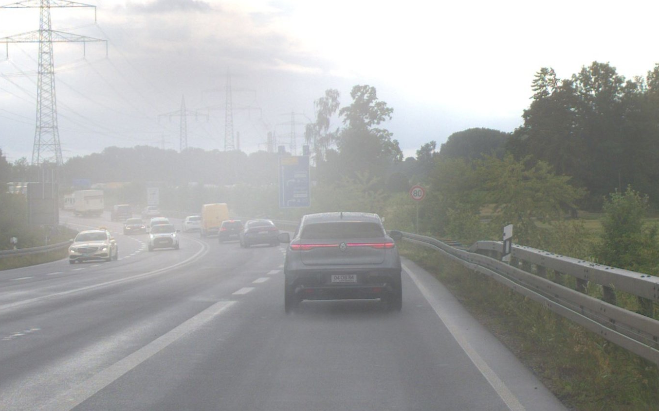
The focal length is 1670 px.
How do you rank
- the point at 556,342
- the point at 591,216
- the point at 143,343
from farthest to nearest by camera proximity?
the point at 591,216 → the point at 143,343 → the point at 556,342

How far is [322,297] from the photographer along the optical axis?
77.5ft

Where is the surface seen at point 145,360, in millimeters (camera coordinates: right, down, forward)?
(-1882, 1578, 17038)

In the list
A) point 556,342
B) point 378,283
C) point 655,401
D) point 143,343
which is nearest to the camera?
point 655,401

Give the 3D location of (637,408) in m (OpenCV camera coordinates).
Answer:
(2.35, 1.54, 12.66)

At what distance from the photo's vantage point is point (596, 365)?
15745 millimetres

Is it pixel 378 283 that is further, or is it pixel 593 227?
pixel 593 227

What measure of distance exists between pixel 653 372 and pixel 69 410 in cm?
459

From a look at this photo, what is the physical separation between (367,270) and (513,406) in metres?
11.0

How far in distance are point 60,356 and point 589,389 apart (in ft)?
20.4

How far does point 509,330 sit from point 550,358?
369cm

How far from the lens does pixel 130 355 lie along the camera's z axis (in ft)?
57.9

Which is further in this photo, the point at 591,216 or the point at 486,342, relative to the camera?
the point at 591,216

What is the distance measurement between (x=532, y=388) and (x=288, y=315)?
10.5 m

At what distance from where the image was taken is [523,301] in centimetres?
2424

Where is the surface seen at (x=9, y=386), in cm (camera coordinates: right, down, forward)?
(-275, 155, 1436)

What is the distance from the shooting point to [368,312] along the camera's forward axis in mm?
24316

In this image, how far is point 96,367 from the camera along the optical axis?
1631 cm

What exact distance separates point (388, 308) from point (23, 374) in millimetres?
8896

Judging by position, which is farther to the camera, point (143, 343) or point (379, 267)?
point (379, 267)

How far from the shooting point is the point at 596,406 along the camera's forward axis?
12.6 m

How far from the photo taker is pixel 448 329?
20.5m

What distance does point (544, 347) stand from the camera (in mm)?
17777
